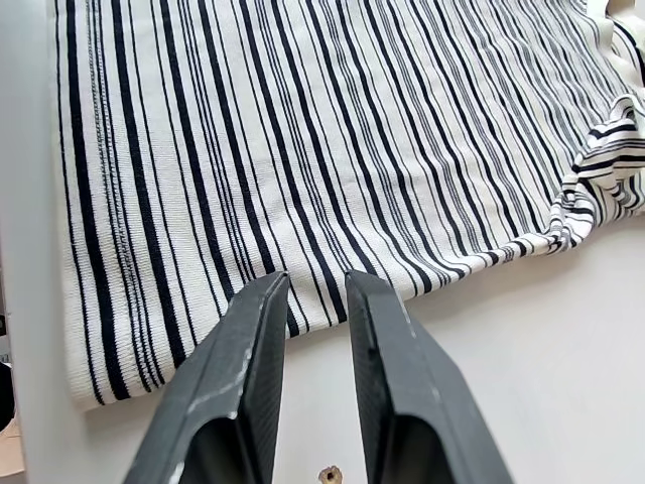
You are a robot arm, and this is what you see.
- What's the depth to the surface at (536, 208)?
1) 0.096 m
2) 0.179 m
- 2)
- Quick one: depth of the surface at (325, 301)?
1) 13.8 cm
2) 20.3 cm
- 1)
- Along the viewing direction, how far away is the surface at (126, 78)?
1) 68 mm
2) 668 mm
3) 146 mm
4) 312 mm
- 3)
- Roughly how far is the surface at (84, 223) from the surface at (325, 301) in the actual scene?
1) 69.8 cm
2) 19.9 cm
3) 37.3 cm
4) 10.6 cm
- 4)
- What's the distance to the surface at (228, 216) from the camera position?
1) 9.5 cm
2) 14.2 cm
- 2)
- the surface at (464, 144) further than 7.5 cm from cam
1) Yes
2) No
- 1)
